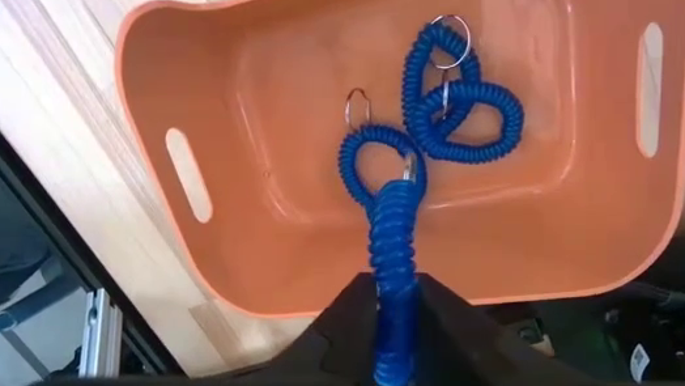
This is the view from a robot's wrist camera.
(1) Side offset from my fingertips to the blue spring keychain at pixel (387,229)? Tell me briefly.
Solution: Around 0.3 centimeters to the left.
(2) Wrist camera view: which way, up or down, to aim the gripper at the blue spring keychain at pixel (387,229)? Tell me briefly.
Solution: Up, toward the blue spring keychain at pixel (387,229).
